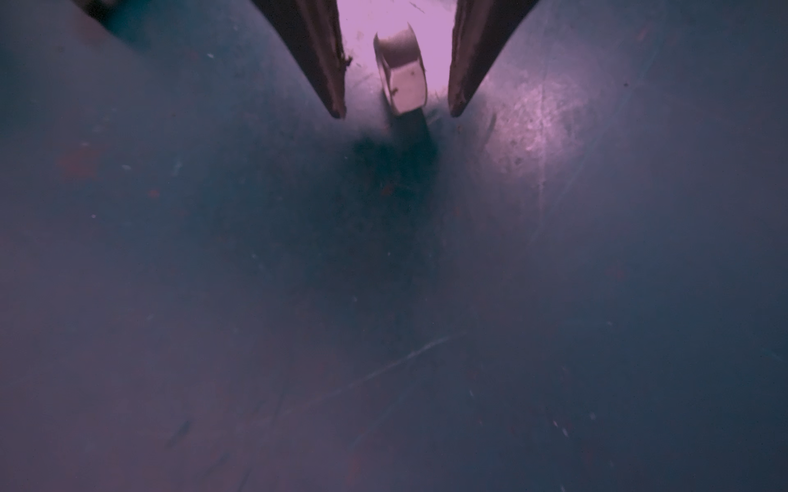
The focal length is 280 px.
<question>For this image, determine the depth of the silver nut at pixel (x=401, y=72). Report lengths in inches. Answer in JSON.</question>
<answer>{"value_in": 3.5}</answer>
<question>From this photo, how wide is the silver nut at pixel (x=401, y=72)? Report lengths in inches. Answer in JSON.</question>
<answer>{"value_in": 0.6}</answer>
